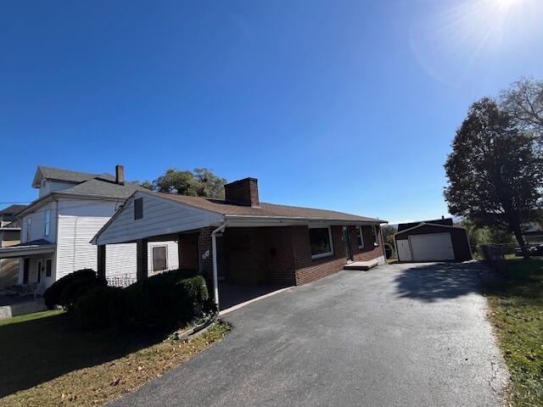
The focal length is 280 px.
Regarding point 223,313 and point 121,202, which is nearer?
point 223,313

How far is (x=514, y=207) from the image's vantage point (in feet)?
67.0

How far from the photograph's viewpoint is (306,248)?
11.7 metres

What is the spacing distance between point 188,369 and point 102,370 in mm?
1967

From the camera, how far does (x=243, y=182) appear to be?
12227mm

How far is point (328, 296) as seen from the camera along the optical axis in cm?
858

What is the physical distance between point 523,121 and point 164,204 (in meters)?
25.7

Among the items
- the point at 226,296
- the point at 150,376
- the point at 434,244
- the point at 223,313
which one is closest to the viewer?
the point at 150,376

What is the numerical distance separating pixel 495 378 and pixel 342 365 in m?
1.89

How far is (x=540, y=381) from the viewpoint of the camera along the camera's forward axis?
3391 millimetres

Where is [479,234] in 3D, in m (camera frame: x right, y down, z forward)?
(22.52, 3.35, 30.17)

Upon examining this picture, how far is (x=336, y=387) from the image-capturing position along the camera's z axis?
3.61 metres

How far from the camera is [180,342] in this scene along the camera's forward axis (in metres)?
5.89

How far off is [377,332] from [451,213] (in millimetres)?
22811

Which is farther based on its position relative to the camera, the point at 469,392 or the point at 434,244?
the point at 434,244

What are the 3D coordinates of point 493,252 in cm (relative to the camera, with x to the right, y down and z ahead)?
(1031, 227, 1297)

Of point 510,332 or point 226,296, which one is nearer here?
point 510,332

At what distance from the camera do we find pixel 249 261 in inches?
446

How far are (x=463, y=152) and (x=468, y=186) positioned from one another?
2809mm

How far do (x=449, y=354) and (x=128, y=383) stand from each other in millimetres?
5006

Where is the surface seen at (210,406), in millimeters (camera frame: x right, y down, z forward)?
(-756, 2532, 3479)

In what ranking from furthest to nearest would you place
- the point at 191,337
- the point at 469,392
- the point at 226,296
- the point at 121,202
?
the point at 121,202
the point at 226,296
the point at 191,337
the point at 469,392

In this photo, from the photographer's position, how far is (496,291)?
27.9ft
